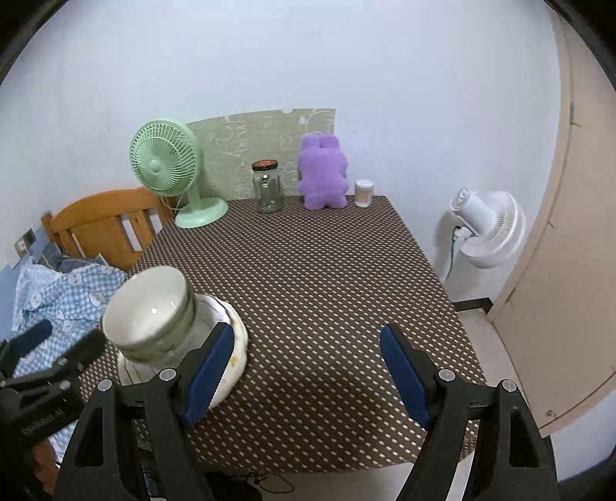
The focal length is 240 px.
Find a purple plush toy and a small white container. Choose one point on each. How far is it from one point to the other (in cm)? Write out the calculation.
Purple plush toy: pixel (322, 162), depth ≈ 60.0 cm
Small white container: pixel (364, 187), depth ≈ 62.8 cm
Difference in the image plane ≈ 13.4 cm
Depth difference = 62.8 − 60.0 = 2.8 cm
Straight-line distance = √(difference in the image plane² + depth difference²) = √(13.4² + 2.8²) = 13.7 cm
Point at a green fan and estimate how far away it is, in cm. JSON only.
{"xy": [165, 150], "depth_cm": 43.1}
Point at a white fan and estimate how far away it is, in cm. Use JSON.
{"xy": [492, 218], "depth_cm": 57.6}
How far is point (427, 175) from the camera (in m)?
0.700
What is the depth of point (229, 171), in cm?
69.1
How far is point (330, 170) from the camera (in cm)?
60.4
